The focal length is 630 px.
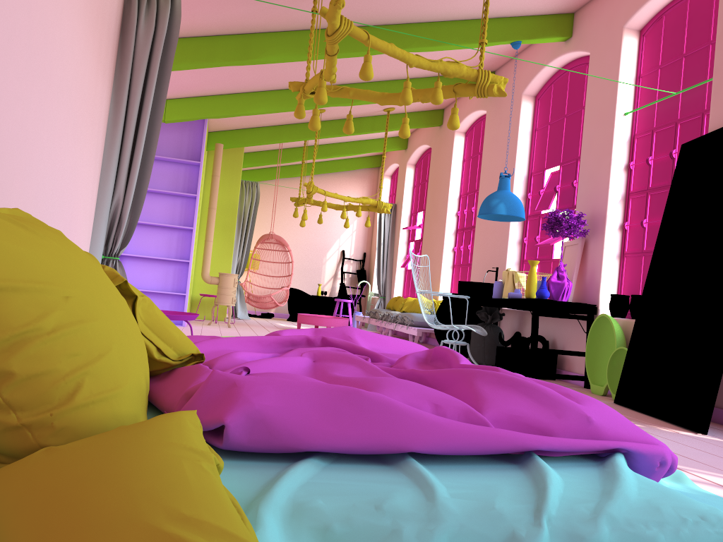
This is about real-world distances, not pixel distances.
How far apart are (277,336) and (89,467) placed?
157 cm

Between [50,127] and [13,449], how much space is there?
2.06 meters

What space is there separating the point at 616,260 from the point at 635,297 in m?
0.65

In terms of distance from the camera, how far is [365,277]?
14.8m

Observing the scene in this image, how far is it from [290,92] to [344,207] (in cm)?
232

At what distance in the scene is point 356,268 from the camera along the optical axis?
15.0 metres

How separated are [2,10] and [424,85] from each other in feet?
23.8

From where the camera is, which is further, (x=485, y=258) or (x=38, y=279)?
(x=485, y=258)

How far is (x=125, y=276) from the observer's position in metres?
4.31

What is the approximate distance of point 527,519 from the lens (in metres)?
1.43

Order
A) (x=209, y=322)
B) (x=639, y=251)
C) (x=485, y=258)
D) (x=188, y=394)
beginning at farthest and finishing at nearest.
1. (x=209, y=322)
2. (x=485, y=258)
3. (x=639, y=251)
4. (x=188, y=394)

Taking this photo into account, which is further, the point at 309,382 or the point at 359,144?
the point at 359,144

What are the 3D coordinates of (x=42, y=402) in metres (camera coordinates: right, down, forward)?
(-0.65, 0.25, 1.28)

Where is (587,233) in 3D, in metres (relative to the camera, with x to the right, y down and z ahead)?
(2.28, -0.46, 6.33)

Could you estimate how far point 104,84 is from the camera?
13.2ft

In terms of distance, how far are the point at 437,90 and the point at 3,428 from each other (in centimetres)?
407

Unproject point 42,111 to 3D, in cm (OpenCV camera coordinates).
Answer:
(-140, -73, 275)

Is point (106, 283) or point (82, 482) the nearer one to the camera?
point (82, 482)

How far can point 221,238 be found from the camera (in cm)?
1108

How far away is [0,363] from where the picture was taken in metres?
1.24

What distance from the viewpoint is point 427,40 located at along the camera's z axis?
671 cm

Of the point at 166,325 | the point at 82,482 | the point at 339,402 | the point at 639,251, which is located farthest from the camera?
the point at 639,251

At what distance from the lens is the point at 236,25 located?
6011 mm
